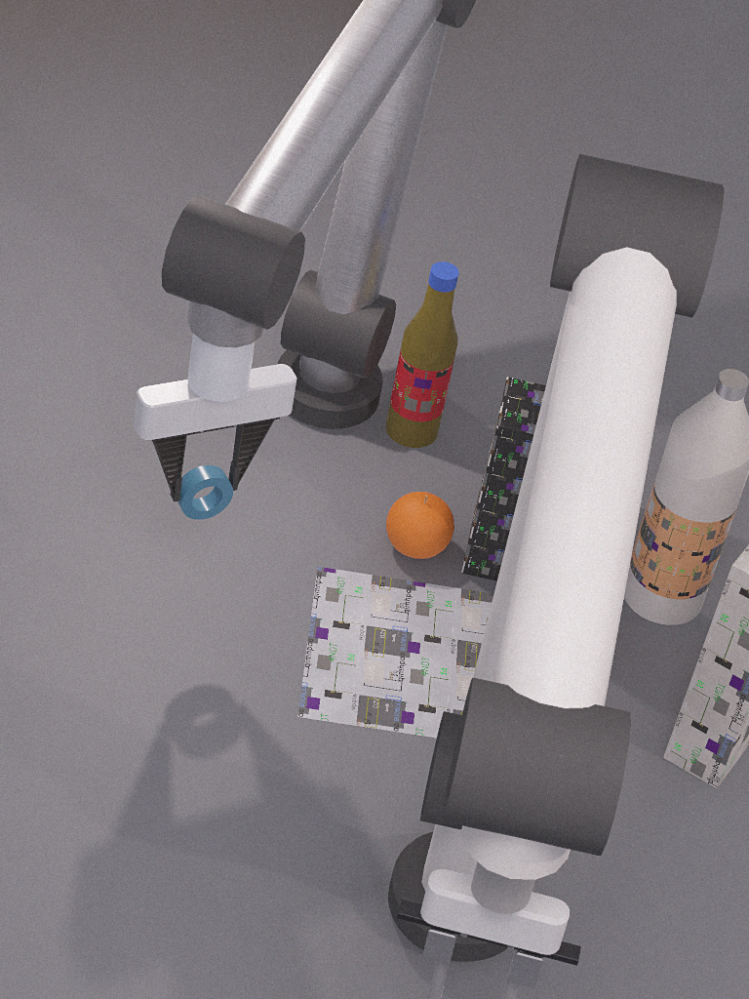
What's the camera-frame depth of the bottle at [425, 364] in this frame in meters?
2.56

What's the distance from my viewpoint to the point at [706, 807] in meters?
2.34

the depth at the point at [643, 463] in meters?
1.65

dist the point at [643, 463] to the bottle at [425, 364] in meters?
0.92

